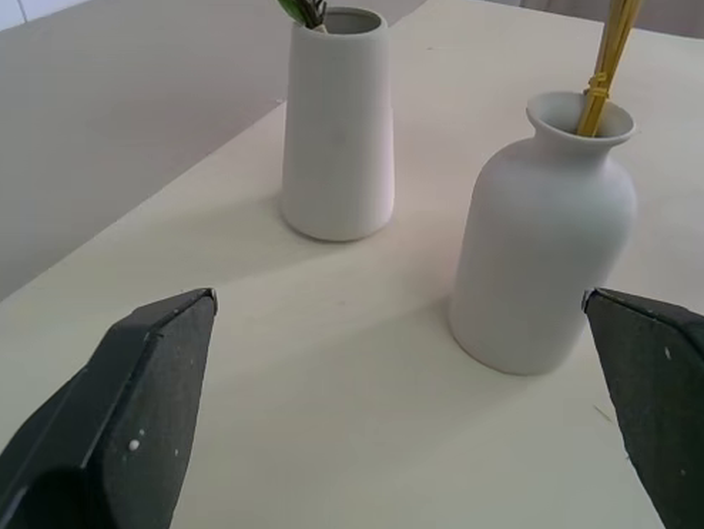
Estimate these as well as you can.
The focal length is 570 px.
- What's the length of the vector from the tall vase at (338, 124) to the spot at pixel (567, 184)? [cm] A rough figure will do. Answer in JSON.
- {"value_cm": 14}
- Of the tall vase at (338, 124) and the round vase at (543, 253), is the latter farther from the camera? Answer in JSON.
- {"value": false}
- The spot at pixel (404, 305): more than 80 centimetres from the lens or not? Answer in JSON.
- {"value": false}
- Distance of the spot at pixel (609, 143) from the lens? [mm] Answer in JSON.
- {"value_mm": 232}
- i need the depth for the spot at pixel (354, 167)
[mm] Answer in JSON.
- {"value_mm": 359}
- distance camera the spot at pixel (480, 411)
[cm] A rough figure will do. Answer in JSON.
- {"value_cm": 29}
